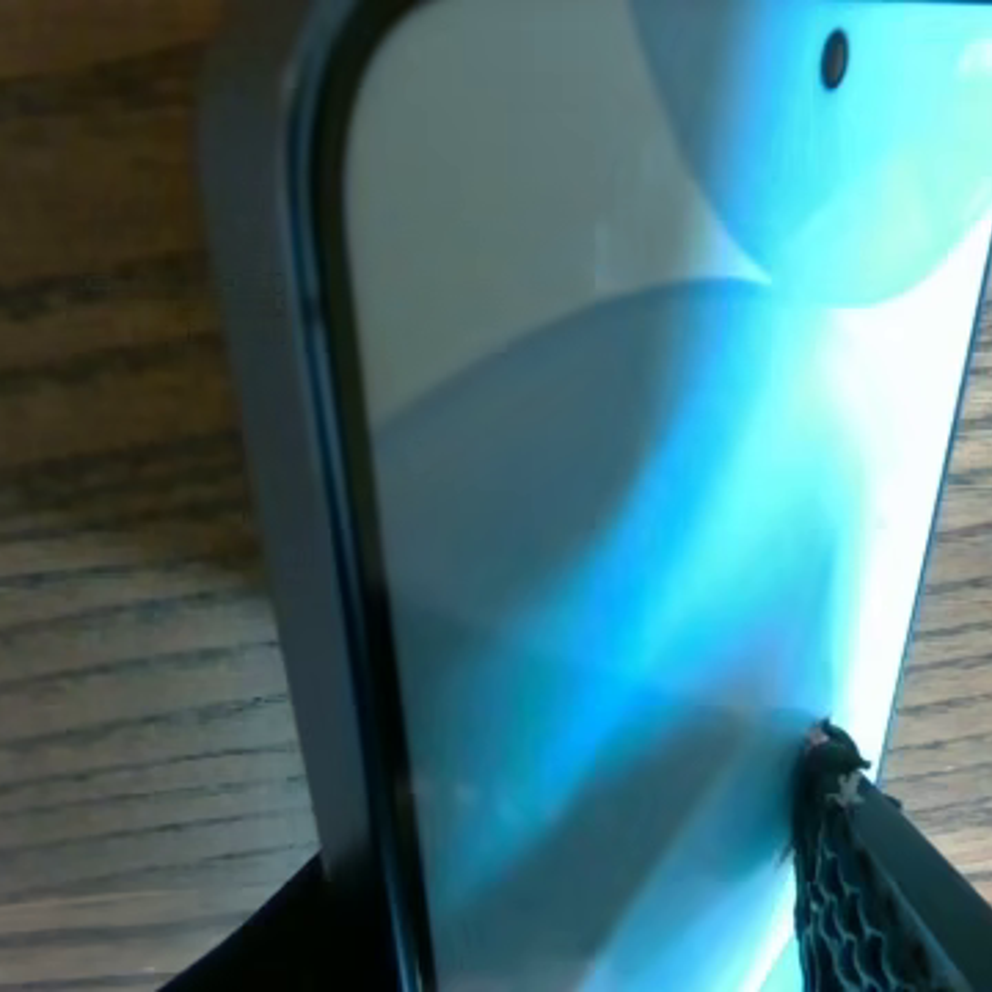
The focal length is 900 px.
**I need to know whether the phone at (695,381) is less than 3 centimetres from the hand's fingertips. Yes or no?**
no

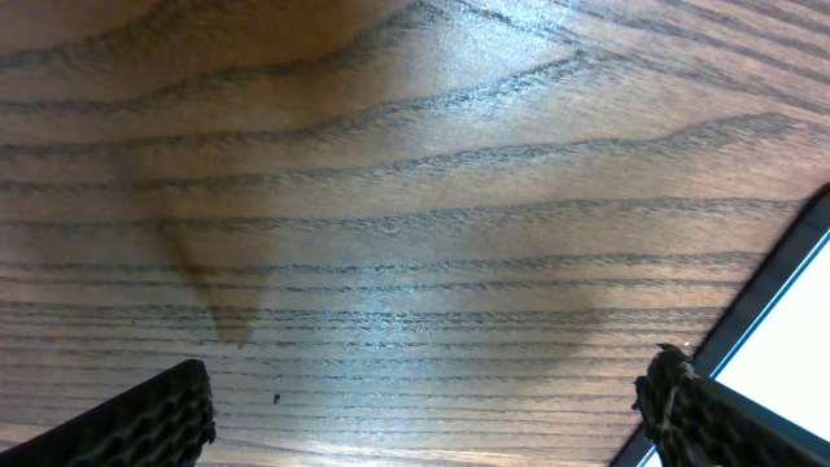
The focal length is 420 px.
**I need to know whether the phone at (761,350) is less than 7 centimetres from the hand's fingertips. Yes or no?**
no

